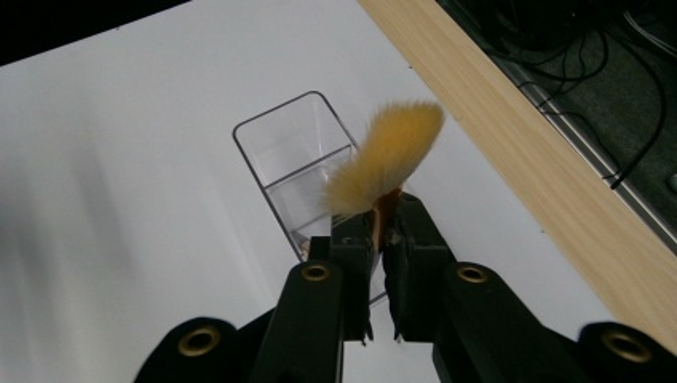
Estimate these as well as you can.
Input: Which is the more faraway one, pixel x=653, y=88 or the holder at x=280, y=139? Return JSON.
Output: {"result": "pixel x=653, y=88"}
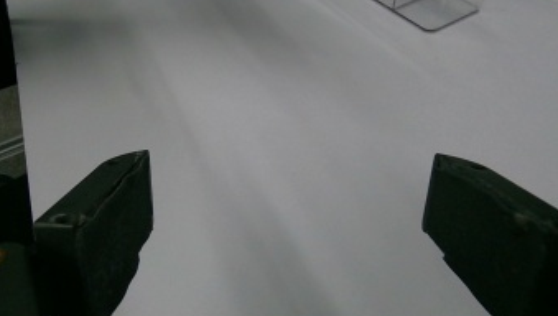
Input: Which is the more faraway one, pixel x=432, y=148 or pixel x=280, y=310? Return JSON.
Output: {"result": "pixel x=432, y=148"}
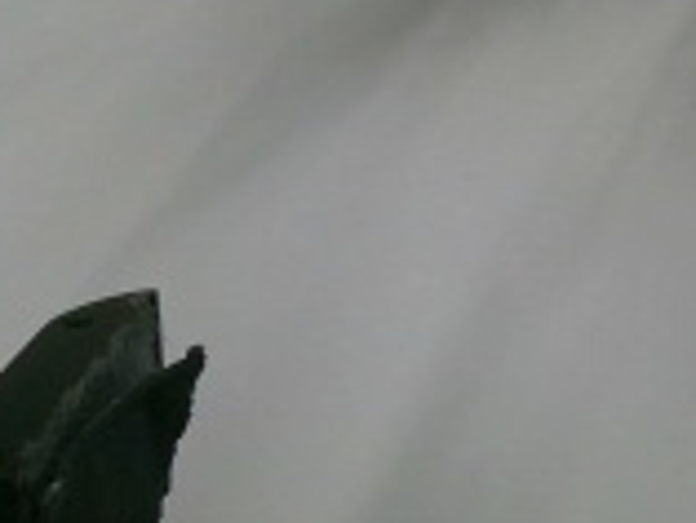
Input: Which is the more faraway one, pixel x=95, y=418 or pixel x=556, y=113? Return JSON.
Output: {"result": "pixel x=556, y=113"}
